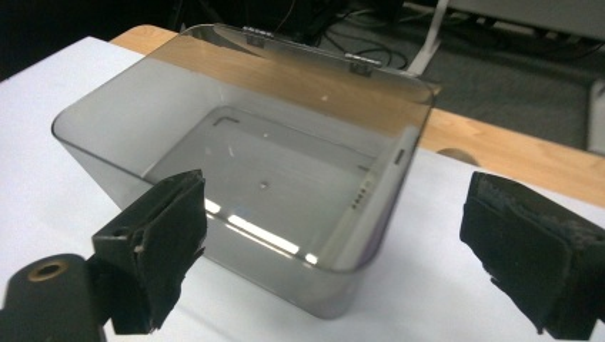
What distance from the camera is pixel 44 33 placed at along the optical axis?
2.735ft

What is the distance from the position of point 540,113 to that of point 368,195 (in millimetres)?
1434

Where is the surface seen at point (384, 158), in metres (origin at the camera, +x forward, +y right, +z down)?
(0.316, 0.084, -0.012)

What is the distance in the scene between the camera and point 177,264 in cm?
7.5

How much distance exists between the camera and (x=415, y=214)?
276 mm

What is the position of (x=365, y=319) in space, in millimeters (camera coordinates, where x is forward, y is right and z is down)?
(222, 46, 108)

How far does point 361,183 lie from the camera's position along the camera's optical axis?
0.30m

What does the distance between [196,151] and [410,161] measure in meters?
0.22

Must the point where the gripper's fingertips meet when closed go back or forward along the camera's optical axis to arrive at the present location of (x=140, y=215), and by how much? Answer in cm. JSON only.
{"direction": "back", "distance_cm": 4.6}

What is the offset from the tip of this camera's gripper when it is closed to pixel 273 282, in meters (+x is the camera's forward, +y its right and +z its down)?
(0.094, -0.028, 0.069)

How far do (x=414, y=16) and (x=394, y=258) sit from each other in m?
1.84

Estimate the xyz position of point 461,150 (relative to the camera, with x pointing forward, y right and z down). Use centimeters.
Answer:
(35.2, 18.2, -2.3)

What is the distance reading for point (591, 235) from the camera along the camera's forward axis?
0.195 feet

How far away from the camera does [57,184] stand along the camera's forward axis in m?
0.30

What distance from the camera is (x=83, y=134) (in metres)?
0.23

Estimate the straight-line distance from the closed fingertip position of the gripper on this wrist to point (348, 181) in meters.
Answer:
0.19

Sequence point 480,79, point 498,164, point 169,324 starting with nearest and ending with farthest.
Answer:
point 169,324
point 498,164
point 480,79

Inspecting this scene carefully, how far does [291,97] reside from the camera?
33.2 cm

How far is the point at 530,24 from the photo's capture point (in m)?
1.32

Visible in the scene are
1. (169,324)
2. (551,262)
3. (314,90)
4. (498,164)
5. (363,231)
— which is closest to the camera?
(551,262)

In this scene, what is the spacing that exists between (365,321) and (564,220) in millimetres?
185

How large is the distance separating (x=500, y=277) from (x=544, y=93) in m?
1.73

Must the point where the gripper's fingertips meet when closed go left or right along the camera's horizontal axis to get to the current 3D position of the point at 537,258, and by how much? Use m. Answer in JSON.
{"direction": "right", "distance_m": 0.042}

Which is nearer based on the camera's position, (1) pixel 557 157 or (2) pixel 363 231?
(2) pixel 363 231

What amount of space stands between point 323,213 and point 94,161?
0.579 ft

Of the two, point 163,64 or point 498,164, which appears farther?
point 498,164
